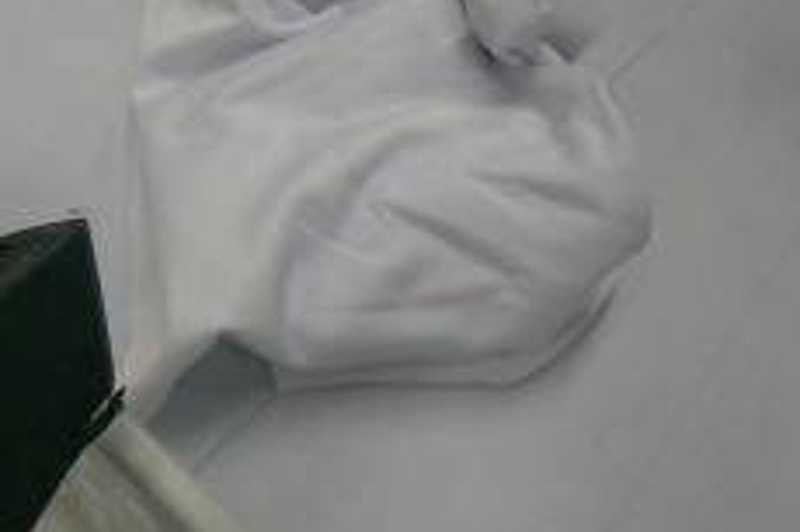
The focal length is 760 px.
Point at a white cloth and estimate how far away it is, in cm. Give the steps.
Location: (391, 213)
Opposite edges: (140, 156), (634, 156)
Apparent size = 634 - 140 = 494 px
Actual size: about 13.2 cm
Depth = focal length * actual size / apparent size = 760 * 13.2 / 494 = 20.3 cm
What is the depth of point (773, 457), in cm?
23.1
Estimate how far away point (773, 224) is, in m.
0.28
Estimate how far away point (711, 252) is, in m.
0.27
